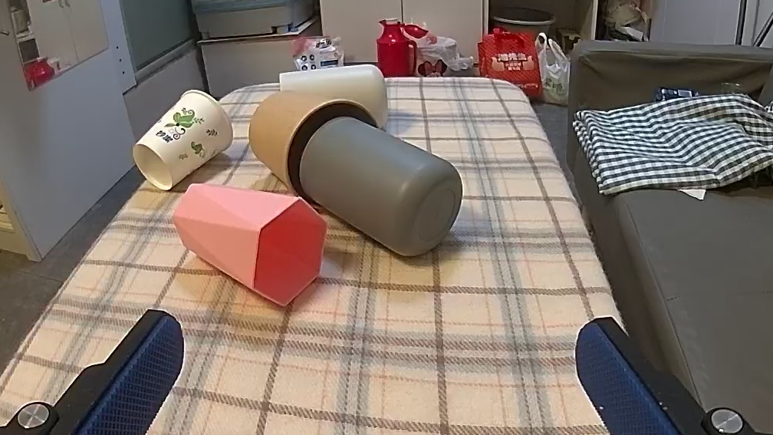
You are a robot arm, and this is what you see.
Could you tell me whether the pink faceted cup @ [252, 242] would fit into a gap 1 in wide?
No
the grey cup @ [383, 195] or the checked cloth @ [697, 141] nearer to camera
grey cup
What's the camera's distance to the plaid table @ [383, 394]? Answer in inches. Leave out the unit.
9.0
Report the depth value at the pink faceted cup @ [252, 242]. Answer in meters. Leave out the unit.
0.259
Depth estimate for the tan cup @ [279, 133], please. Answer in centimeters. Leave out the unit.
35.7
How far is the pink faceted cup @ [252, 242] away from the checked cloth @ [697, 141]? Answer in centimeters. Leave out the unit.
85.2
